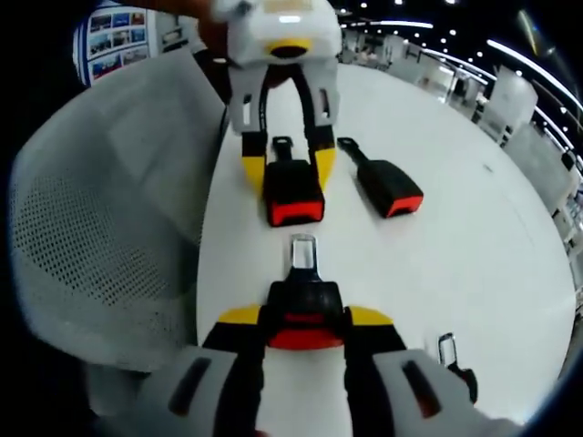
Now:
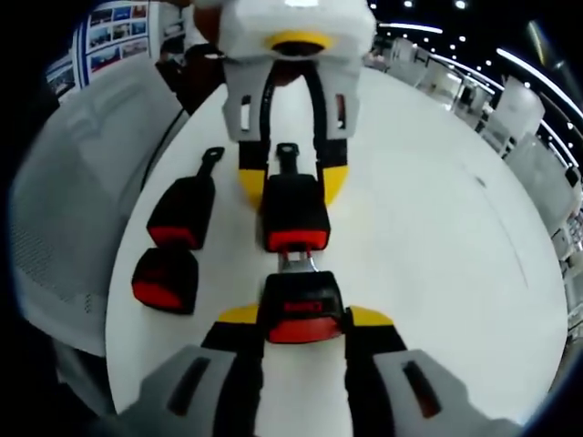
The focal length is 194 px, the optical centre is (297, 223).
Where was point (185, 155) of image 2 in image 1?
hidden
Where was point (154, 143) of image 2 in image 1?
[209, 134]
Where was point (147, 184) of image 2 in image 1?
[217, 171]
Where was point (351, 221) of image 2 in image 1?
hidden
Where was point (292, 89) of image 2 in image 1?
hidden
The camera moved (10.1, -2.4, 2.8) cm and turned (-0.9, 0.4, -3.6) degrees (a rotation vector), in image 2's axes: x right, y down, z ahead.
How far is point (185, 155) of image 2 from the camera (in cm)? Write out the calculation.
Same point in image 1: hidden, so can't triangulate
Estimated depth ≈ 23.2 cm
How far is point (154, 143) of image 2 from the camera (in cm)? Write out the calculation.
Same point in image 1: (209, 134)
Lens distortion: too large to triangulate
Estimated depth ≈ 23.3 cm
